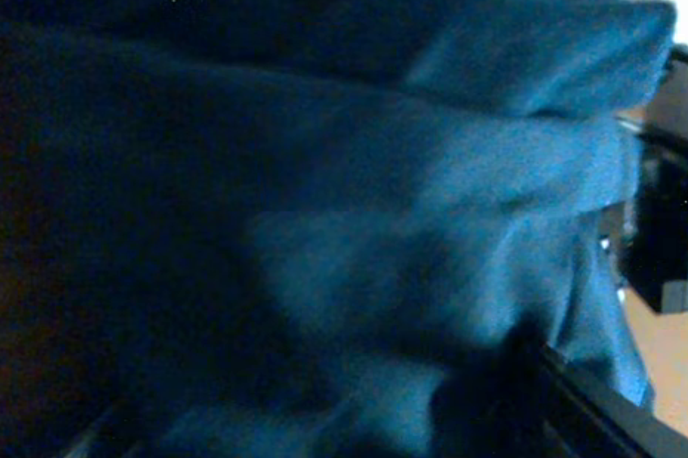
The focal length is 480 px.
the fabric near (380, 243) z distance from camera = 7 cm
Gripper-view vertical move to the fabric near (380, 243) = up
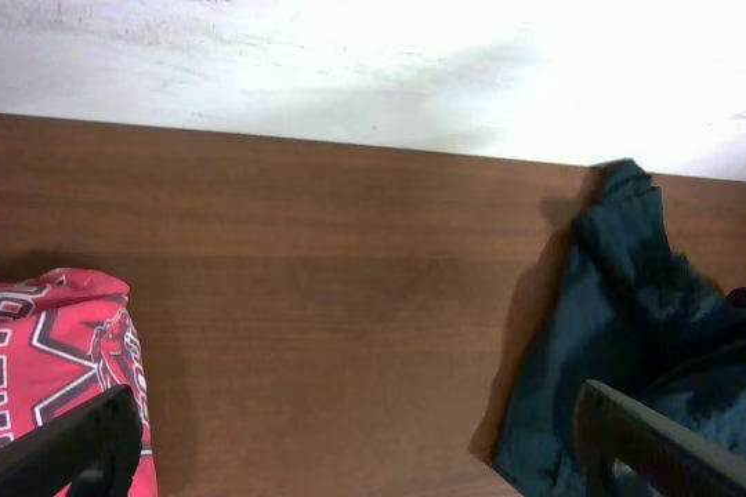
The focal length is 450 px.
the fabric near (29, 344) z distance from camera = 31 cm
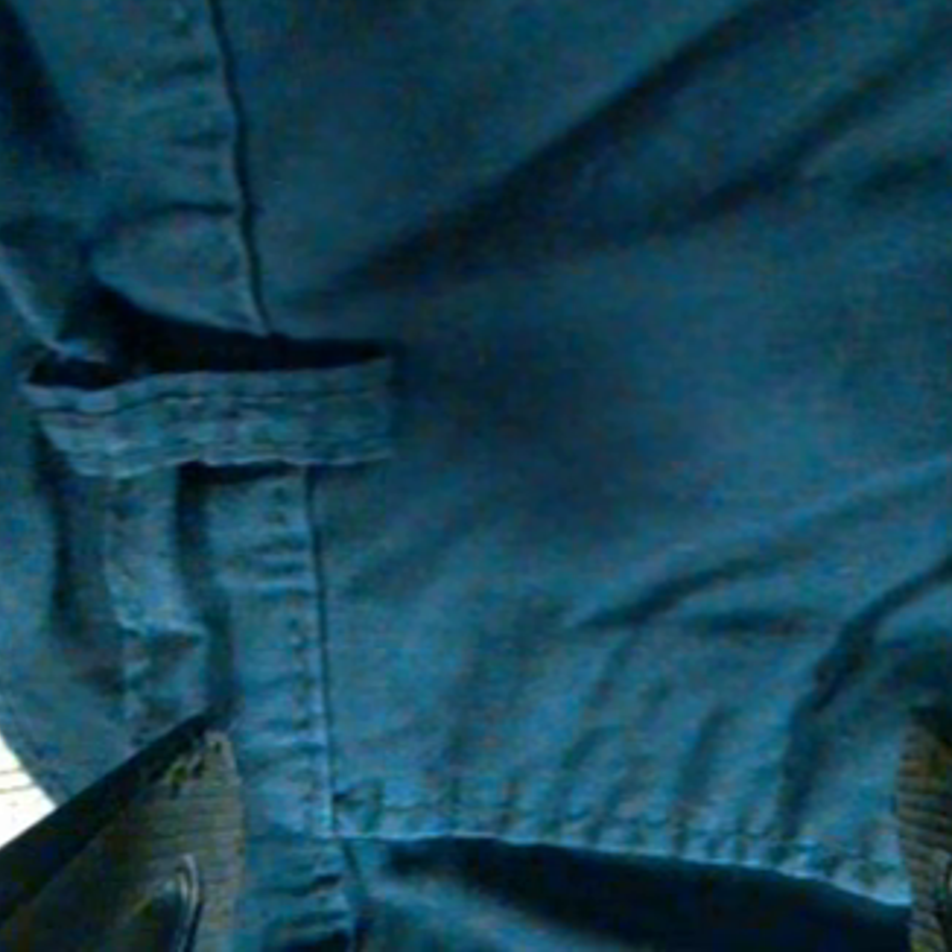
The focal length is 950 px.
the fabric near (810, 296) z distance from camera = 14 cm
